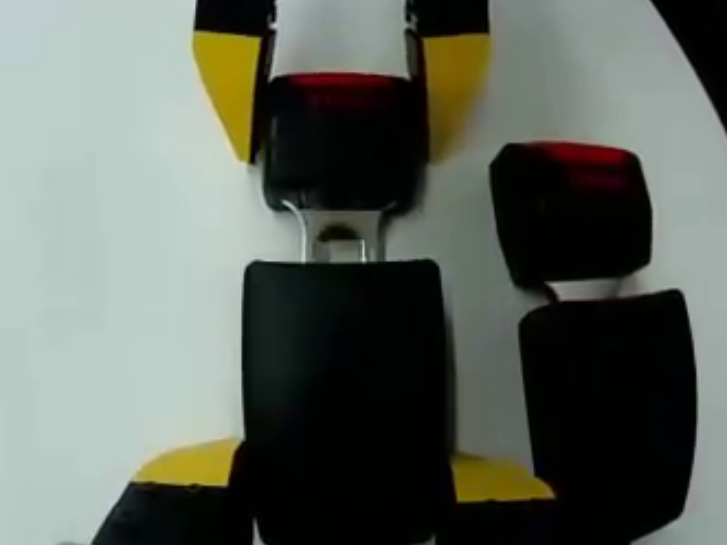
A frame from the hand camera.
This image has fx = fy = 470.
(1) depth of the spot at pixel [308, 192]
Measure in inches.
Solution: About 5.4 inches.
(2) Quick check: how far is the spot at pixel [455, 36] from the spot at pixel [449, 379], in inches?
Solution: Roughly 4.0 inches.
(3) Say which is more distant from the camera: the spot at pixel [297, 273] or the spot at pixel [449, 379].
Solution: The spot at pixel [449, 379] is the farther one.
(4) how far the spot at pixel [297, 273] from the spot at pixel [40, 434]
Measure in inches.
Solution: They're about 4.1 inches apart.
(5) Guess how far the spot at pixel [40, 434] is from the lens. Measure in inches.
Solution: Its depth is about 4.7 inches.
